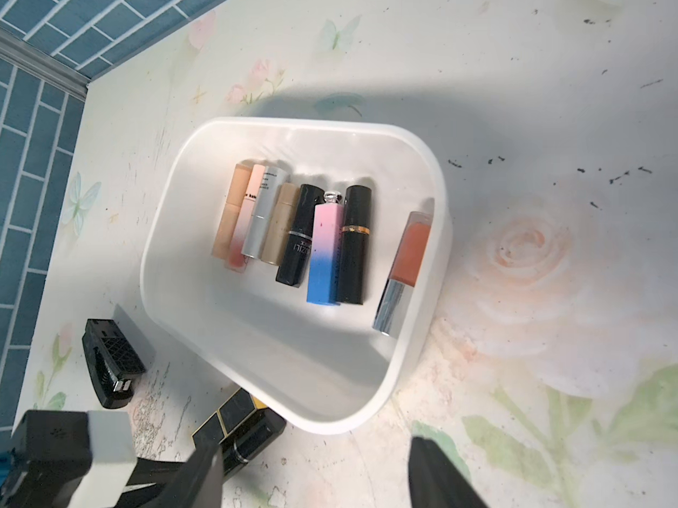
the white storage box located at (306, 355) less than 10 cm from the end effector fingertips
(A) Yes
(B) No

B

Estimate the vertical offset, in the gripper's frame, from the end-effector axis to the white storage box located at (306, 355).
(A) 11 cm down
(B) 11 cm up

A

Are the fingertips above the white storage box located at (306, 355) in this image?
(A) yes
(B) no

B

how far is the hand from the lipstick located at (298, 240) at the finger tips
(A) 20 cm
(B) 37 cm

A

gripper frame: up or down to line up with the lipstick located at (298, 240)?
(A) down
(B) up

A

